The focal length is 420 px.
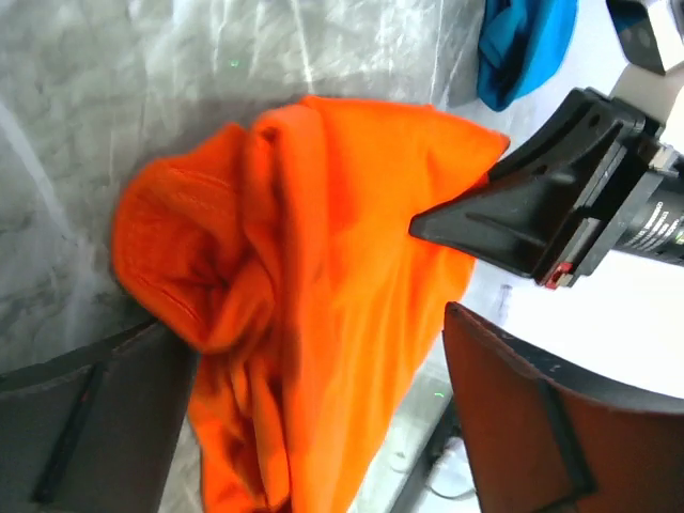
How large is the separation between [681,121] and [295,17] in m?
0.187

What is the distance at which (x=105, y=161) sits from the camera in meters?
0.112

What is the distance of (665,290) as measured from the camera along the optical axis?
0.652 meters

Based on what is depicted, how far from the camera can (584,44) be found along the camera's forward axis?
0.552m

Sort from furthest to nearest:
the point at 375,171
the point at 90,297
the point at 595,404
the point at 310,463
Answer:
the point at 375,171
the point at 310,463
the point at 90,297
the point at 595,404

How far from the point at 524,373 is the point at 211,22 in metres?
0.131

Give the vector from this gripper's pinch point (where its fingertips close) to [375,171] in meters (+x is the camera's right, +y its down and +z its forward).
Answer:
(0.022, -0.058, 0.042)

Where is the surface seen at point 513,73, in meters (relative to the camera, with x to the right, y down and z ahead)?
(0.145, -0.156, 0.348)

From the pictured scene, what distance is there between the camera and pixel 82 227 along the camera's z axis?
112 millimetres

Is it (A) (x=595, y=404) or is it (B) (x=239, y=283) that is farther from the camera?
(B) (x=239, y=283)

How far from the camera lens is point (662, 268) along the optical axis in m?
0.641

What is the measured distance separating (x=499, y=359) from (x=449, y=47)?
0.254 meters

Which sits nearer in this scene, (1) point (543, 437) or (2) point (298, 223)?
(1) point (543, 437)

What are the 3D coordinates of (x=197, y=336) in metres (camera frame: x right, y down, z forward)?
(-0.045, 0.024, 0.131)

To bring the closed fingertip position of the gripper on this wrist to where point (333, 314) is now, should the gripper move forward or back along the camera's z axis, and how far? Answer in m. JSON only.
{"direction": "forward", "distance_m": 0.033}

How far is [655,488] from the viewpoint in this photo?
53mm

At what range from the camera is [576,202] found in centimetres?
21.7

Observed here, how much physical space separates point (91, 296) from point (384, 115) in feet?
0.450

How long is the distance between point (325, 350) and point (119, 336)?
8.0 cm

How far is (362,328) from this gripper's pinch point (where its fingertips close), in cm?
7.6

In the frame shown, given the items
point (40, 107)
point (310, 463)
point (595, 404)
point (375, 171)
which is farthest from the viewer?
point (375, 171)

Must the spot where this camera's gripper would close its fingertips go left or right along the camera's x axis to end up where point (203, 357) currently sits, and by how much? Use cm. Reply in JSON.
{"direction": "left", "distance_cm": 4.3}

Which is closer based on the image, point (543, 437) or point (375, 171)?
point (543, 437)

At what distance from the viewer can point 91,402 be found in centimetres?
8.1

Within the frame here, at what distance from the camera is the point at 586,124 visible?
207mm

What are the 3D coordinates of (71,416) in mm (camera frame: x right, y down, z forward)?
(-49, 29, 76)

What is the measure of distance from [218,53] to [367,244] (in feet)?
0.336
